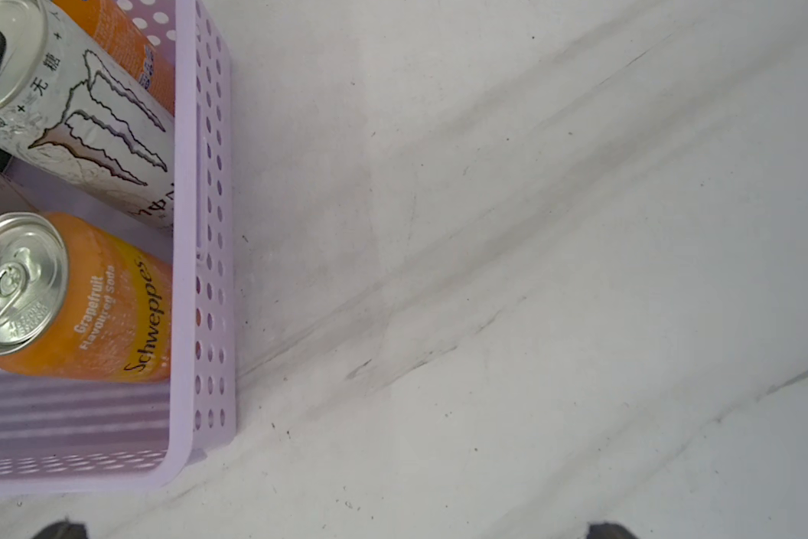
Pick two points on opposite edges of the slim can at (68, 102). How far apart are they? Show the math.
Actual size ≈ 5.2 cm
Edge pixels: (28, 161), (103, 52)
Size in the image = √((103 - 28)² + (161 - 52)²) = 132 px
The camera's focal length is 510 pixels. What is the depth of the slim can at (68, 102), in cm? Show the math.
Depth = focal length · actual size / size in the image = 510 · 5.2 / 132 = 20.1 cm
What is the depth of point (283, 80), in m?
0.330
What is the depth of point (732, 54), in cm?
27.4
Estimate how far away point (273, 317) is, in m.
0.295
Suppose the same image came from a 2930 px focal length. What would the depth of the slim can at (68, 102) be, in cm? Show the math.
Depth = focal length · actual size / size in the image = 2930 · 5.2 / 132 = 115.4 cm
